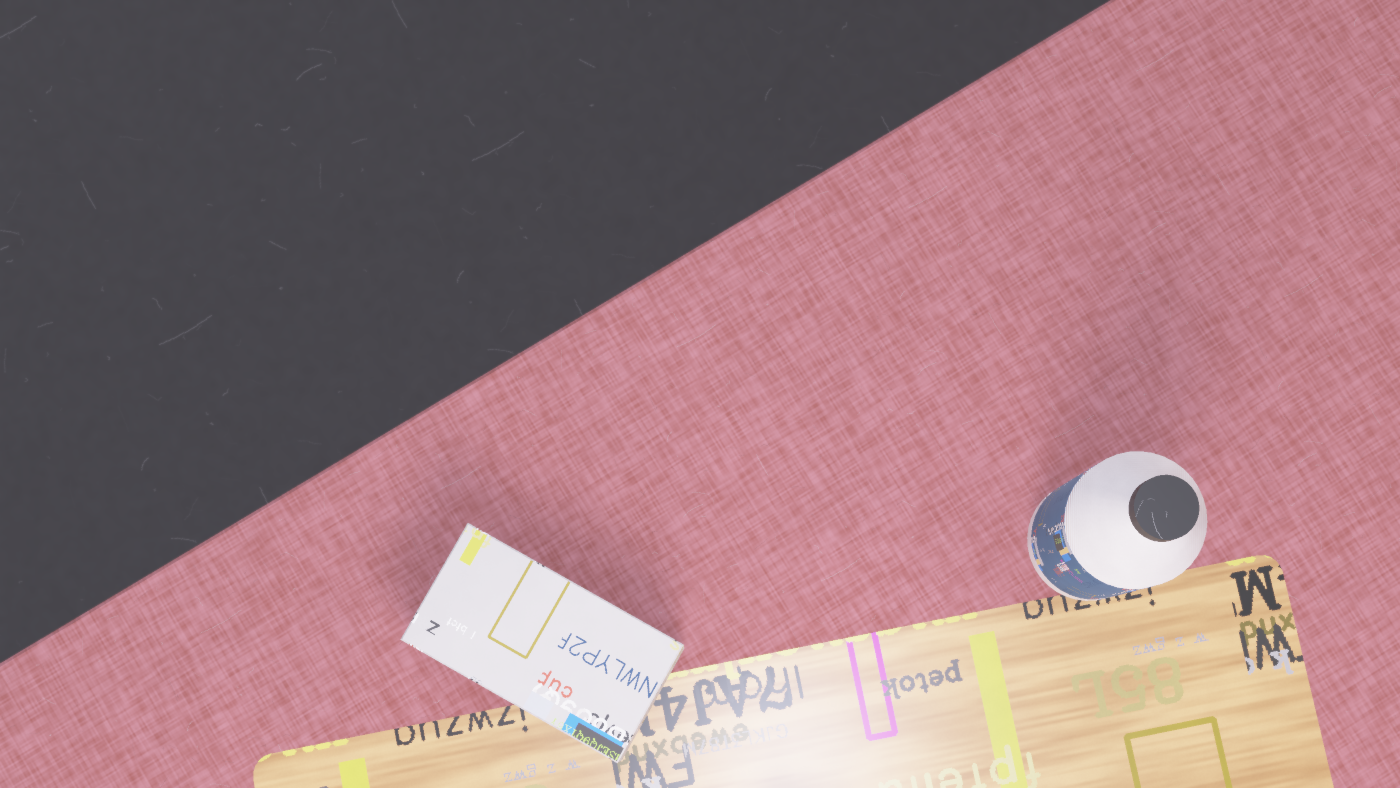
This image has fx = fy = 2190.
* **estimated depth of the box at pixel x=543, y=643:** 44.3 inches
* **the bottle at pixel x=1118, y=527 z distance from camera:** 40.6 inches
* **distance camera to the point at x=178, y=437:** 85.5 inches
* **distance between the bottle at pixel x=1118, y=527 and the box at pixel x=543, y=643:** 11.8 inches
* **relative depth the point at x=1036, y=517 wrt the point at x=1150, y=518:** 7.3 inches
